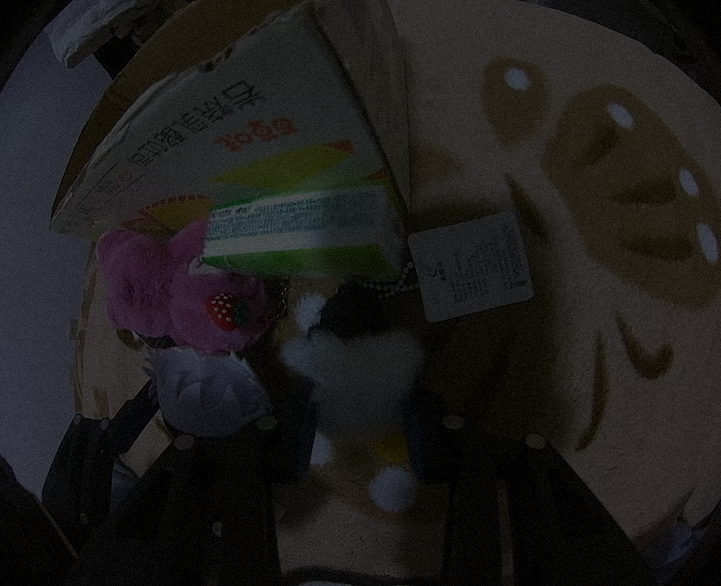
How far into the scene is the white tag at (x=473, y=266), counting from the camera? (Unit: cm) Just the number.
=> 11.5
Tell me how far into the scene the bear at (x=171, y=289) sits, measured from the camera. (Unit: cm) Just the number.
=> 11.2
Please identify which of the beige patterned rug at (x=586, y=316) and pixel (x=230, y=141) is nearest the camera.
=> pixel (x=230, y=141)
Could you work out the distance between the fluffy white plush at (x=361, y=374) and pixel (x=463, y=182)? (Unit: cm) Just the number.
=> 10.2
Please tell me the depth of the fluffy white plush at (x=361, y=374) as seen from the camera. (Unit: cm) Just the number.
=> 8.9
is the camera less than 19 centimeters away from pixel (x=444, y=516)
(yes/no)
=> yes
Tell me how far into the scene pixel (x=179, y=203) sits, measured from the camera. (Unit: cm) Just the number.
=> 10.5
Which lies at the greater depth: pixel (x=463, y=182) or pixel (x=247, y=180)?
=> pixel (x=463, y=182)
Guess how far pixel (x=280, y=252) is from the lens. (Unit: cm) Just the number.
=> 9.0
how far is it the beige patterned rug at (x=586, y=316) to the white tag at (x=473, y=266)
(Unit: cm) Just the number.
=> 6.0
